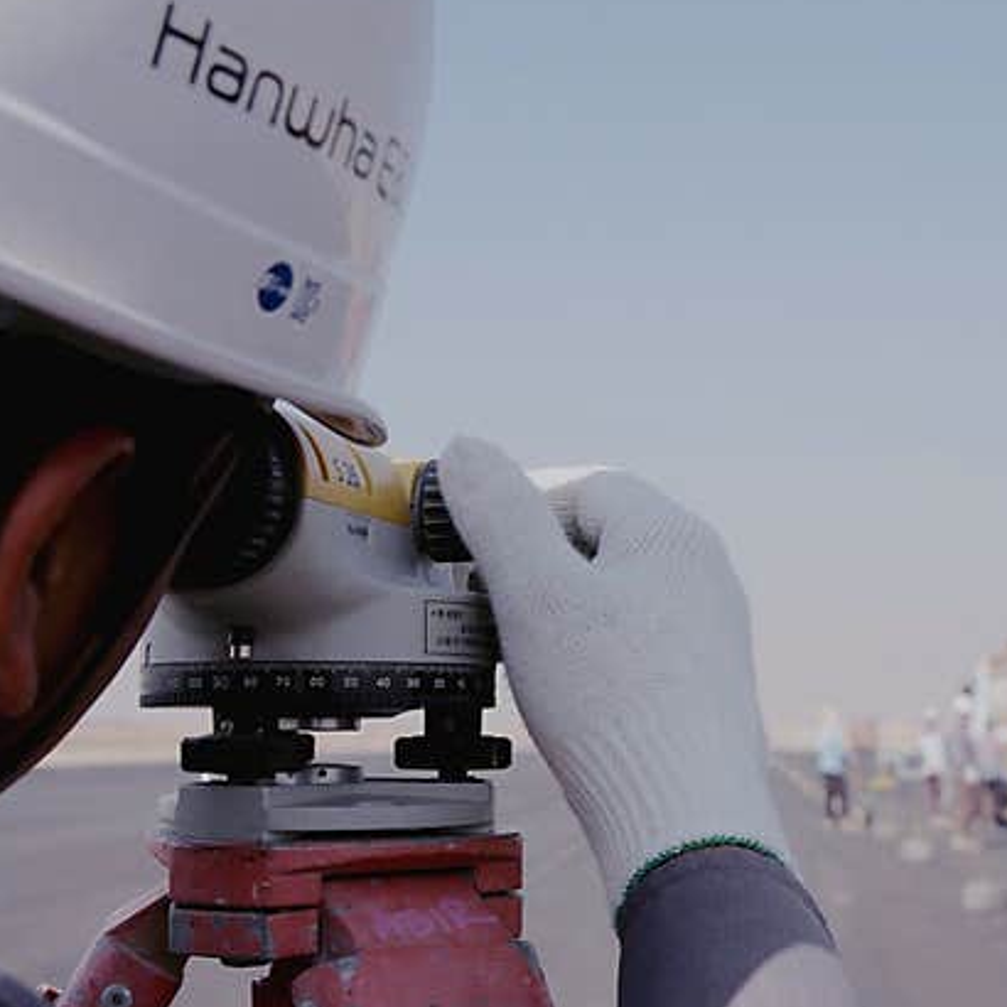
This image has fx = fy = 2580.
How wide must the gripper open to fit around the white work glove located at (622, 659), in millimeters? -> 106 mm wide.
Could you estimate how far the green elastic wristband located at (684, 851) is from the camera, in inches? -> Looks like 39.6 in.
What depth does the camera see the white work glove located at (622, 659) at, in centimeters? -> Roughly 109.3 cm.
